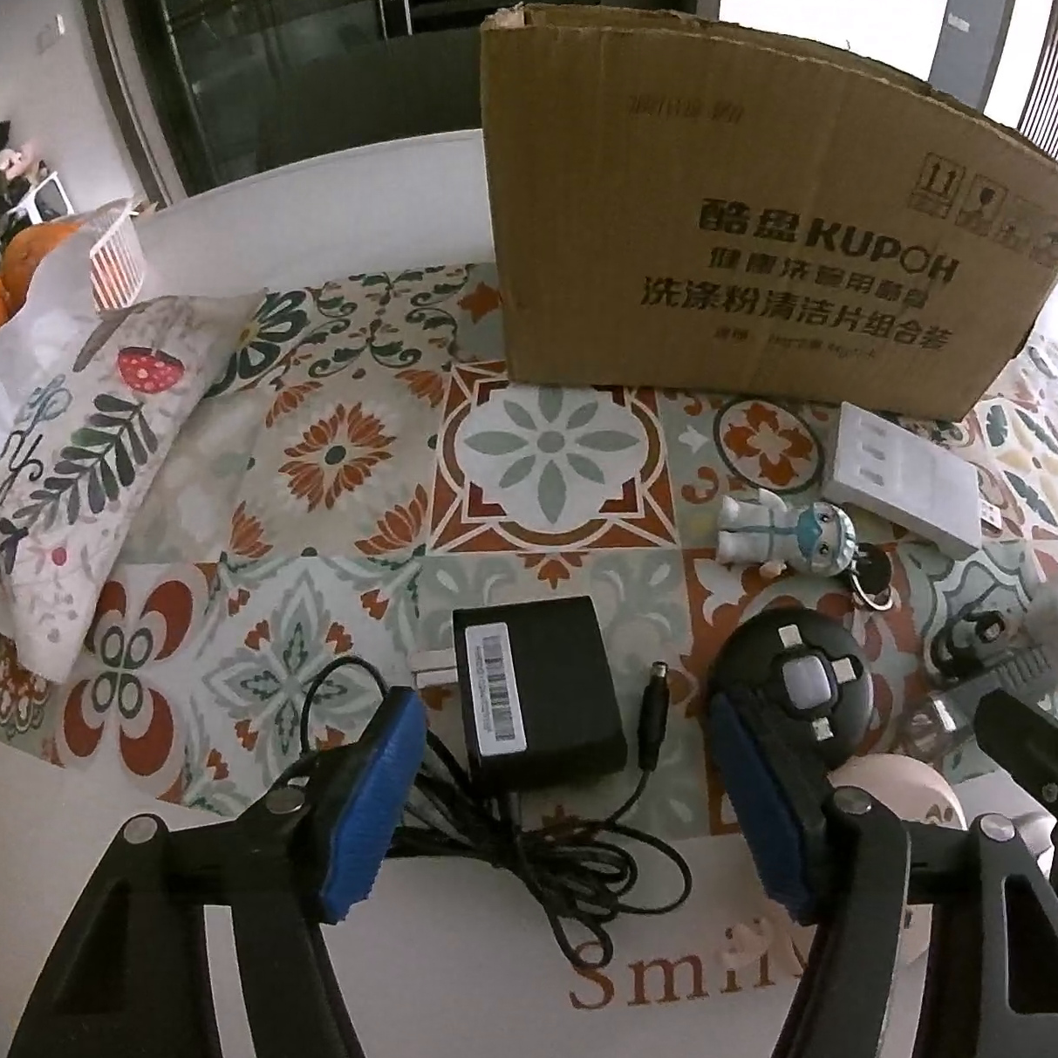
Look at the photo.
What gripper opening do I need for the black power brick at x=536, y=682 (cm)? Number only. 4.1
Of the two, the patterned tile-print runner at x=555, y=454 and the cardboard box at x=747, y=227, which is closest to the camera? cardboard box
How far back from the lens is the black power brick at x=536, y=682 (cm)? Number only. 14.0
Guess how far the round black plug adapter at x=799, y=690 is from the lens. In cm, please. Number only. 14.0
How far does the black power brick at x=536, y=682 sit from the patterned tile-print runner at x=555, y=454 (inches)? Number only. 4.0
